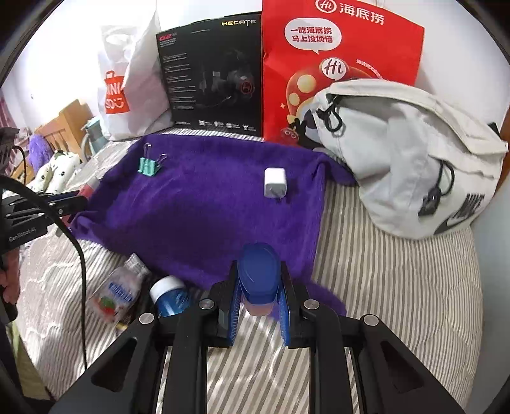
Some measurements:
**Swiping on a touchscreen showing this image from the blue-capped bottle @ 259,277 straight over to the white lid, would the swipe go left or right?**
left

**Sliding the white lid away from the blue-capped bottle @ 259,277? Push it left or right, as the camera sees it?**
left

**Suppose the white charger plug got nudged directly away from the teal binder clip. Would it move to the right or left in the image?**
right

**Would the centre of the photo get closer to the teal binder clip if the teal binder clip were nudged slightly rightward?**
yes

